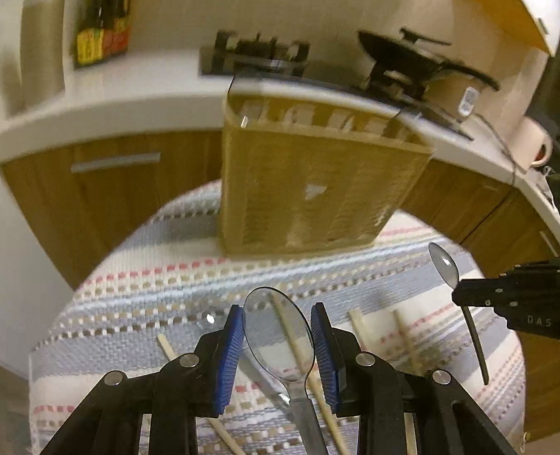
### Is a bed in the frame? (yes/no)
No

### Point (462, 374) from the striped cloth near (133, 306), distance in cm?
About 35.0 centimeters

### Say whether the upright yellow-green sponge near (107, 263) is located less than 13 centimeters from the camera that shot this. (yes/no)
Can't see any upright yellow-green sponge

### How far is the wooden utensil holder near (312, 181) from me, looking through this camera in cm?
About 18.9 centimeters

